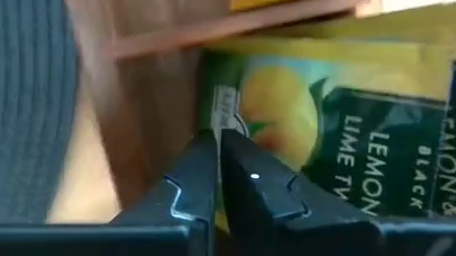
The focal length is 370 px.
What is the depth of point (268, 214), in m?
0.065
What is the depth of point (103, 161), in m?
0.139
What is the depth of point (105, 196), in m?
0.141
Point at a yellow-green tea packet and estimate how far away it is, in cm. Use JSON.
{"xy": [338, 103], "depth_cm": 8.8}
